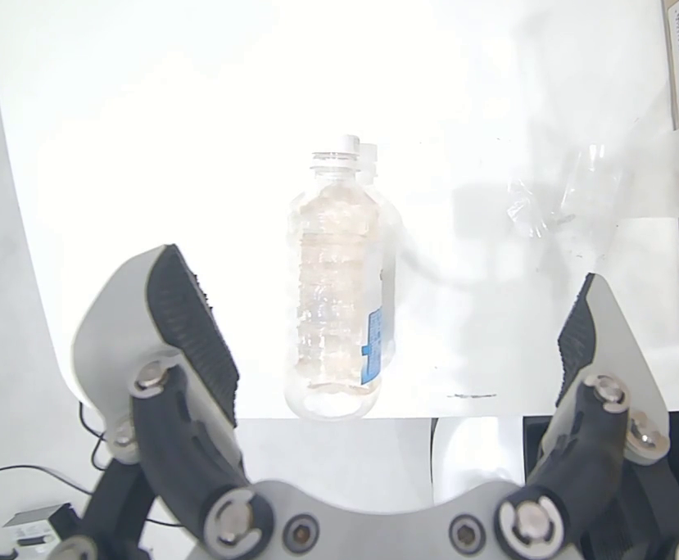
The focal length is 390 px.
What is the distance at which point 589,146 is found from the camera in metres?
0.235

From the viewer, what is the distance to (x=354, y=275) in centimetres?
24.3

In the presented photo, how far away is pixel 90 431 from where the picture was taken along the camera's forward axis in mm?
1245

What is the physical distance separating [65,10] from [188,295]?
0.325 metres

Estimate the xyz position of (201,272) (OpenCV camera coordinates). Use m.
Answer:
(-0.109, -0.007, 0.325)

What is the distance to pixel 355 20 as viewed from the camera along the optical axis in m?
0.251

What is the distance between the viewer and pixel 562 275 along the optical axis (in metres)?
0.260

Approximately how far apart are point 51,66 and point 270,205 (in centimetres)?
20.9

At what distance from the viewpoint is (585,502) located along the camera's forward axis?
6.1 cm

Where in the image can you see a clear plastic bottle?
(332, 290)

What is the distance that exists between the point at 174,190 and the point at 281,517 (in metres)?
0.297

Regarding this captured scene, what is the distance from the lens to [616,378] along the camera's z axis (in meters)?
0.081

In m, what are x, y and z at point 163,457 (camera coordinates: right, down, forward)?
(-0.032, 0.032, 0.075)

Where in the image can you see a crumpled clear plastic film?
[567,190]

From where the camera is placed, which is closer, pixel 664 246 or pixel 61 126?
pixel 664 246

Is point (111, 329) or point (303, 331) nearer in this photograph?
point (111, 329)

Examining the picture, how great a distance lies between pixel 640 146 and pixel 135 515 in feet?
1.017

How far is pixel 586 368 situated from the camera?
8.8 centimetres

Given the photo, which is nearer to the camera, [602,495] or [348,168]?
[602,495]
